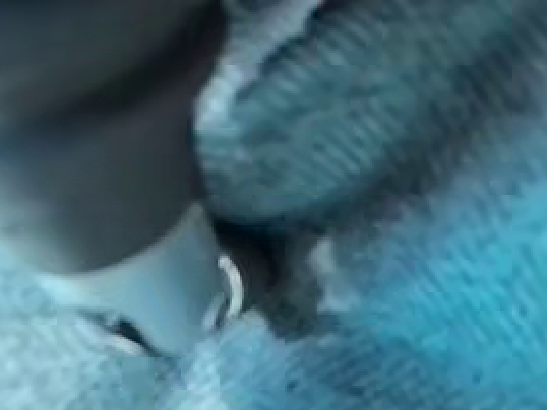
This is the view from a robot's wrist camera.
Compute the depth difference, the surface at <279, 376> minus the surface at <517, 124>. -> The surface at <279, 376> is 2.0 cm farther back.
From where the camera is, is the surface at <143, 224> the more distant one compared to the surface at <204, 382>? (Y/N) -> N
Kindly provide the distance between the surface at <279, 376> and the surface at <308, 362>. -> Somewhere around 0.5 cm.
the camera and the surface at <308, 362> more than 20 cm apart? (Y/N) -> N
Check whether the distance from the camera to the surface at <308, 57> is below 4.6 cm. (Y/N) -> N
Depth estimate for the surface at <293, 55>, please. -> 8.8 cm or so.
